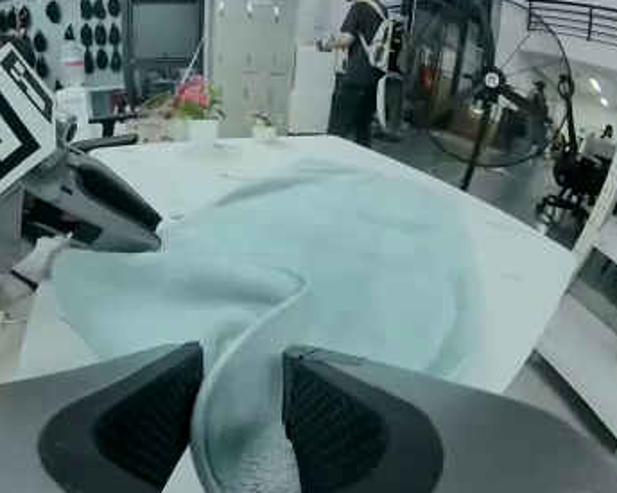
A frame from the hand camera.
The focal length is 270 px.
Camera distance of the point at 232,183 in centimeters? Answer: 40.8
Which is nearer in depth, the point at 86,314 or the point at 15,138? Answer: point at 15,138
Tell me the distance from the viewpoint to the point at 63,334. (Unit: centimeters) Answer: 14.2
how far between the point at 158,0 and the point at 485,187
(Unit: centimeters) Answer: 391.9
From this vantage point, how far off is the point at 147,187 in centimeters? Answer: 35.5
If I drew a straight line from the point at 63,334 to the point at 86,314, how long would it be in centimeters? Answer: 2.4
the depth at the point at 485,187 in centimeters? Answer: 230.2
